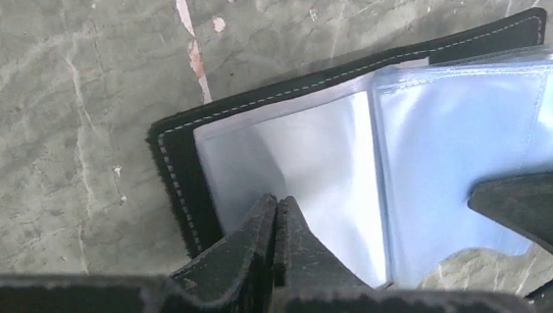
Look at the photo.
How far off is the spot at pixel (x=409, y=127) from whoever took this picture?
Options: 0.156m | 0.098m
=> 0.156m
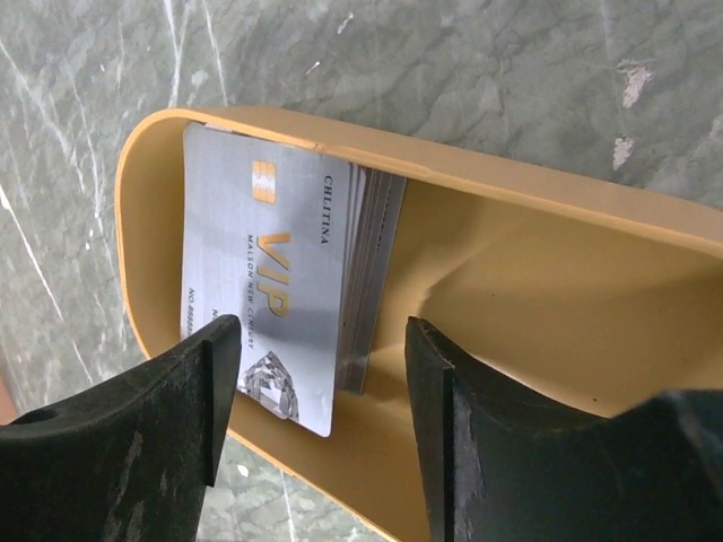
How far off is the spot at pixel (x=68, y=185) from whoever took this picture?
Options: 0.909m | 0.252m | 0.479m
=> 0.252m
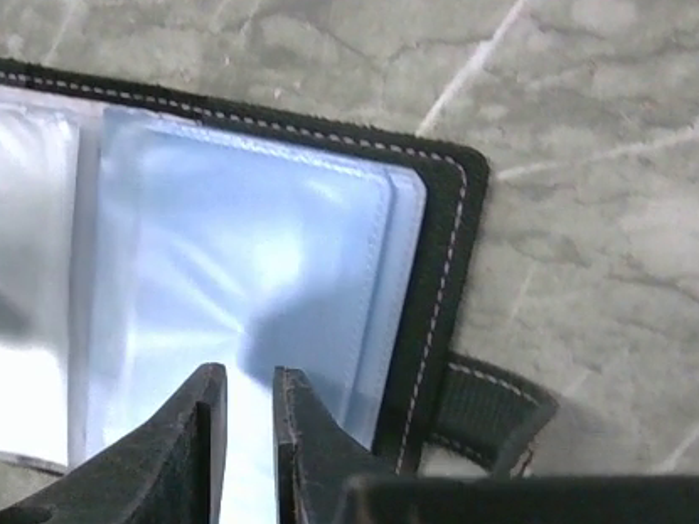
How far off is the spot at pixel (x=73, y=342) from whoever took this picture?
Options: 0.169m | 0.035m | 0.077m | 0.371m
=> 0.169m
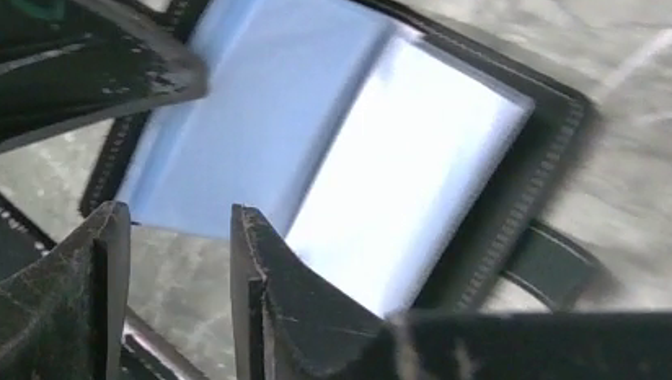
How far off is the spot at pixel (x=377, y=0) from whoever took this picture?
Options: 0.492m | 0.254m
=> 0.254m
